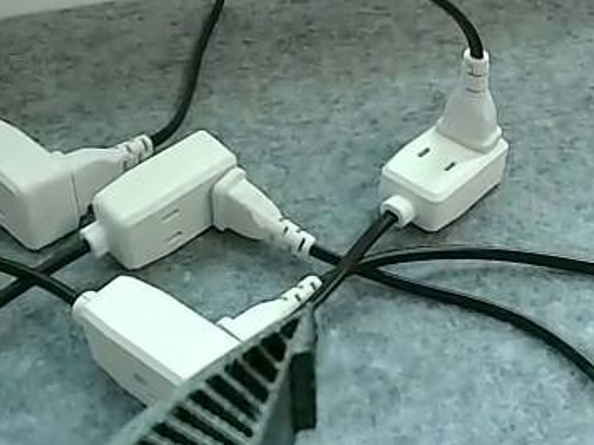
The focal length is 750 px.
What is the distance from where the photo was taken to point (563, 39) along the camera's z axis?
377mm

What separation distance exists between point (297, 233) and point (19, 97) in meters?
0.155

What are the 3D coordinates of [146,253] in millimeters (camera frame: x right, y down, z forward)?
(-51, 10, 261)

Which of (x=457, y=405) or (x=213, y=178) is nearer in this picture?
(x=457, y=405)

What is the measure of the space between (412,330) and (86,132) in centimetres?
16.2

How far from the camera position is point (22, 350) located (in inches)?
9.55

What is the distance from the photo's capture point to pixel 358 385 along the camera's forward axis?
23.1cm

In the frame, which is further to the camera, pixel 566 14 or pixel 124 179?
pixel 566 14

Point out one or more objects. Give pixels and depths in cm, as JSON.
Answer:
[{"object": "plug", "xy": [471, 102], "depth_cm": 27.0}]

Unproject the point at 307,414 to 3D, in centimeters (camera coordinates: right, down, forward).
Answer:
(0.2, 3.0, 12.1)

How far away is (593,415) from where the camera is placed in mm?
222

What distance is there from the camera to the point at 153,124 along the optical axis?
1.068ft

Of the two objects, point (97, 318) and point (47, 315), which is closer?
point (97, 318)

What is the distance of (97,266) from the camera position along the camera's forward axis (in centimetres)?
26.7

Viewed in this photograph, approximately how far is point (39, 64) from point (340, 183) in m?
0.157

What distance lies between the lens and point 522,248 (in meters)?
0.272

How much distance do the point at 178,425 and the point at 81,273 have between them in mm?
177

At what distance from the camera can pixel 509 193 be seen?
293 millimetres
